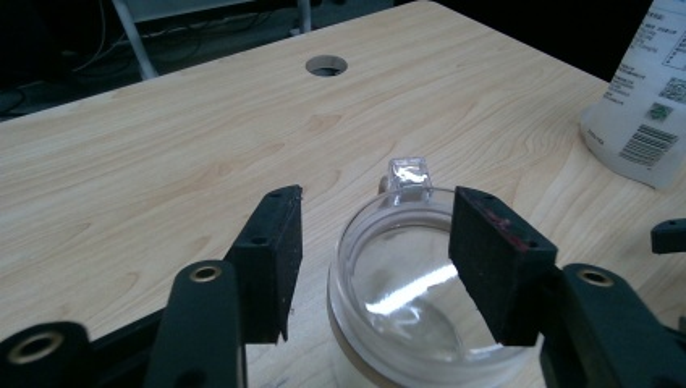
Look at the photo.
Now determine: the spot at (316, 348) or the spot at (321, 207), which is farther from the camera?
The spot at (321, 207).
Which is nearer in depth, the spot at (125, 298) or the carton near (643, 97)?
The spot at (125, 298).
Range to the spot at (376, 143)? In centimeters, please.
32.5 centimeters.
